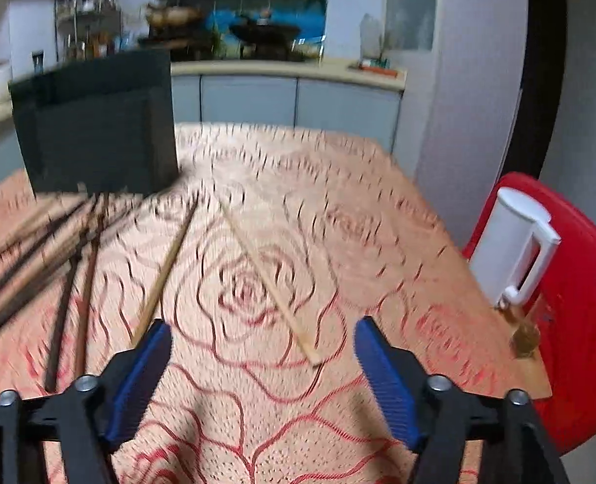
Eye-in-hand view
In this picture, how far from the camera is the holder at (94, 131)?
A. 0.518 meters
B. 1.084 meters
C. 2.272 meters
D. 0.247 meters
D
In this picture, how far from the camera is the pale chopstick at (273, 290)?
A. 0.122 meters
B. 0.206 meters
B
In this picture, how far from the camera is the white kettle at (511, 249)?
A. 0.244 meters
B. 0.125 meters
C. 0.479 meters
C
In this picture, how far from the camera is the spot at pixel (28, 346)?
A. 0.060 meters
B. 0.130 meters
B
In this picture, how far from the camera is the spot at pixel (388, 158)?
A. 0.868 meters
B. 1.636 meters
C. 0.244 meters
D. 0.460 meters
D
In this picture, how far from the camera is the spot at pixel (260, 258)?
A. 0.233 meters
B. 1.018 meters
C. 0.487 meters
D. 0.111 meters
A
